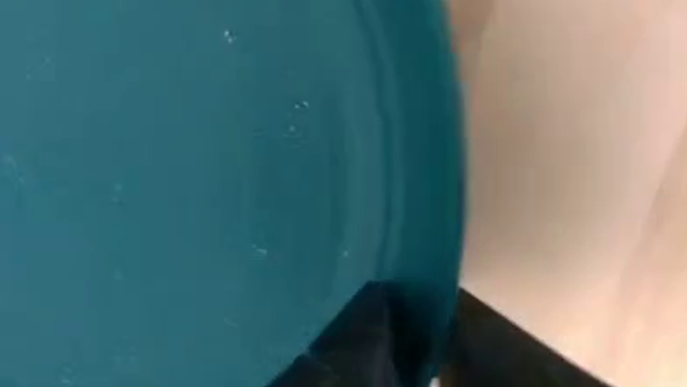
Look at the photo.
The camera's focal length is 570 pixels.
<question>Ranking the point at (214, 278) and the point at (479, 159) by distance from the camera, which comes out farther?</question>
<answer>The point at (214, 278)</answer>
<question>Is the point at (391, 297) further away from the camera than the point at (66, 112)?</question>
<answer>No</answer>
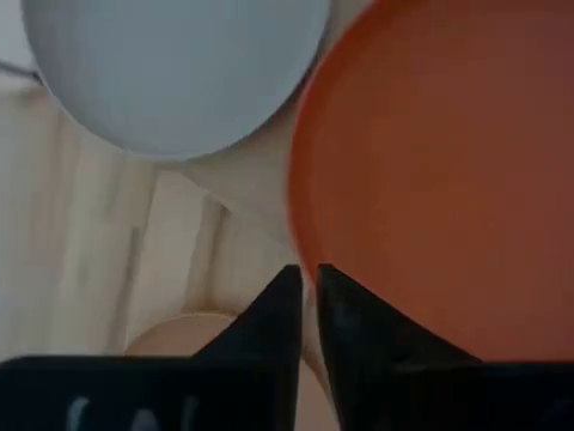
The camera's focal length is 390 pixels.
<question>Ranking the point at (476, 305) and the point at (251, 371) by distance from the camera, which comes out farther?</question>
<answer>The point at (476, 305)</answer>
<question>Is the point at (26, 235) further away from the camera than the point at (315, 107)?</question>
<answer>Yes</answer>
